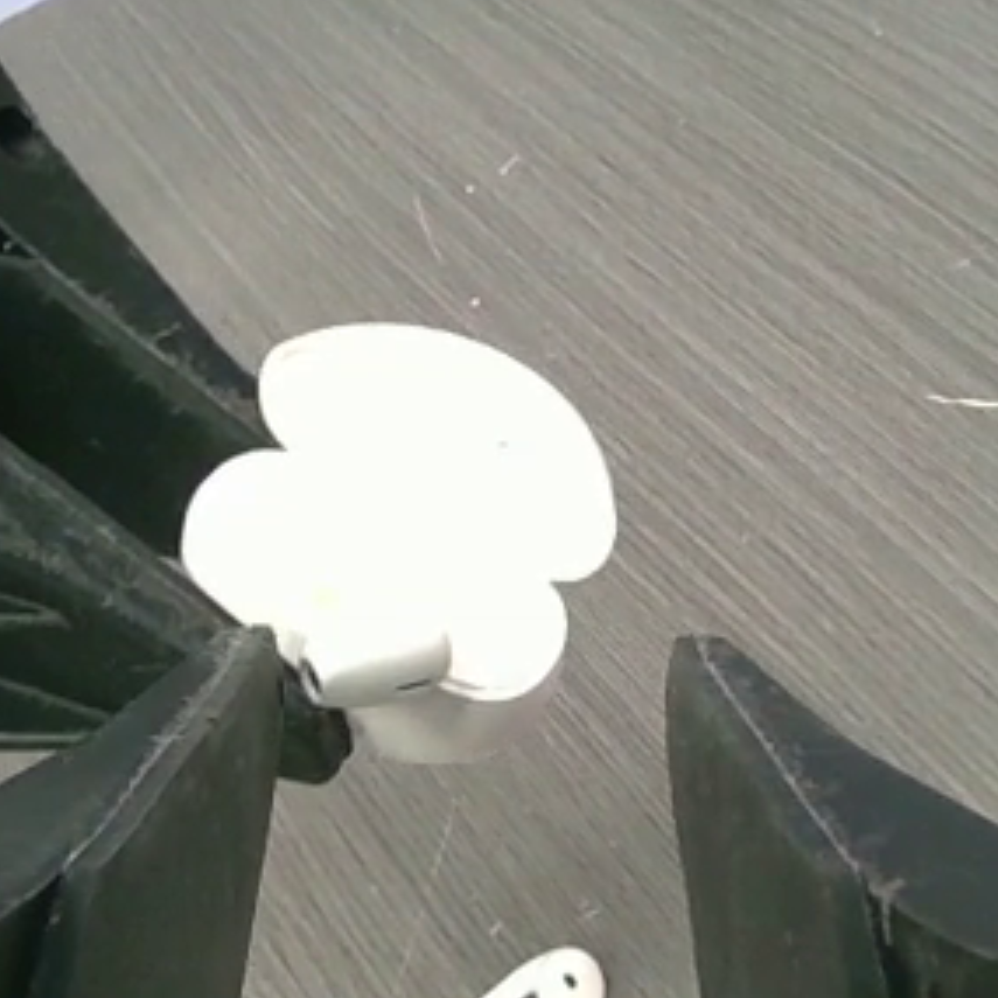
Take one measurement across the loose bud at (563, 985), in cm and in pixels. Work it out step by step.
Physical span: about 2.7 cm
Edges: (489, 991), (605, 983)
Span in the image = sqrt((605 - 489)^2 + (991 - 983)^2) = 116 px
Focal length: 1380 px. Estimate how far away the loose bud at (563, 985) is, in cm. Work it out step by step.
Distance = focal length * physical span / span in the image = 1380 * 2.7 / 116 = 32.1 cm
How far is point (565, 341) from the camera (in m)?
0.440
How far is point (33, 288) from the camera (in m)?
0.175
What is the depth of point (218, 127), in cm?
53.5
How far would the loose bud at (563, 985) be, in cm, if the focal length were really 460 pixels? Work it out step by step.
Distance = focal length * physical span / span in the image = 460 * 2.7 / 116 = 10.7 cm
